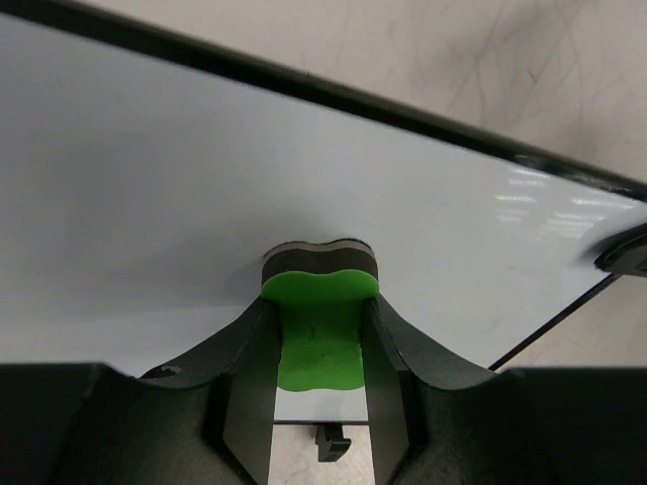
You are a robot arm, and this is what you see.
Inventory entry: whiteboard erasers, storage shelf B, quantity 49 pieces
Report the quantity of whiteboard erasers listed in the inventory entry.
The entry lists 49 pieces.

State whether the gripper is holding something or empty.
Holding something.

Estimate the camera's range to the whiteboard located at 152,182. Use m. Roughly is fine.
Estimated at 0.11 m.

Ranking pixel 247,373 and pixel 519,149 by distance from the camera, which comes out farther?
My answer is pixel 519,149.

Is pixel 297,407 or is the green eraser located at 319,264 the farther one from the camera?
Probably pixel 297,407.

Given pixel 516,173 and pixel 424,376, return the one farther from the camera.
The farther one is pixel 516,173.

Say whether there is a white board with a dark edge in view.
Yes, there is.

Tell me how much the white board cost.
Can't tell from the photo.

